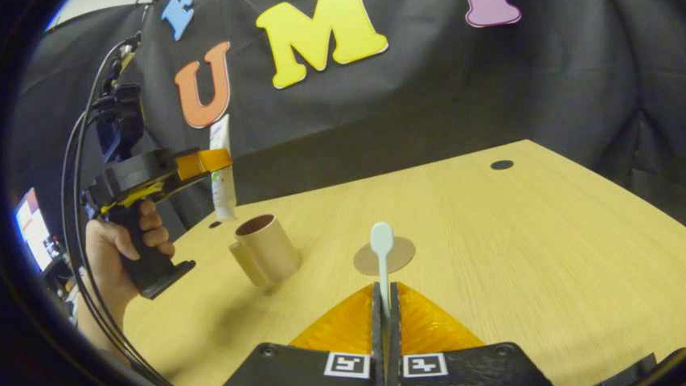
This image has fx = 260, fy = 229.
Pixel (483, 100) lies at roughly 51.1 cm from the camera.
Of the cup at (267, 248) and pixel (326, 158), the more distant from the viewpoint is pixel (326, 158).
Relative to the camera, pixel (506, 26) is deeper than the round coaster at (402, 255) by 6.3 cm.
